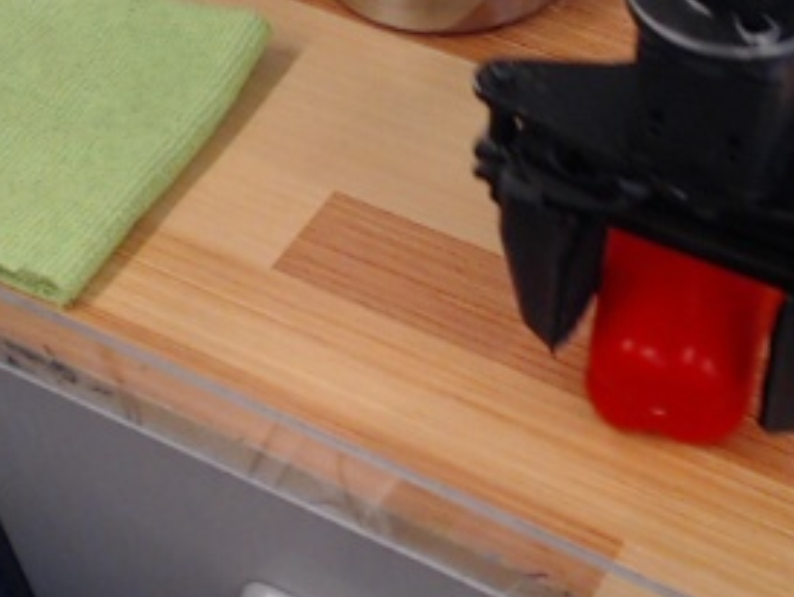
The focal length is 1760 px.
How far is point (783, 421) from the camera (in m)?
0.378
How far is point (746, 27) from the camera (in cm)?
30.8
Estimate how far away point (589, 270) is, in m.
0.403
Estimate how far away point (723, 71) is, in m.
0.321
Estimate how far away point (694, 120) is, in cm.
33.3
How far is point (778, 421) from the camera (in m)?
0.379
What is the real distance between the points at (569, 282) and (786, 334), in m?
0.055
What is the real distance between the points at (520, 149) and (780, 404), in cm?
7.8
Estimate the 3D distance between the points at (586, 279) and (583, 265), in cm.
0.8
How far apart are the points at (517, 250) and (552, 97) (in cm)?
3.7
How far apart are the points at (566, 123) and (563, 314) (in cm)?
5.7
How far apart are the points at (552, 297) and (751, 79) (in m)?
0.087
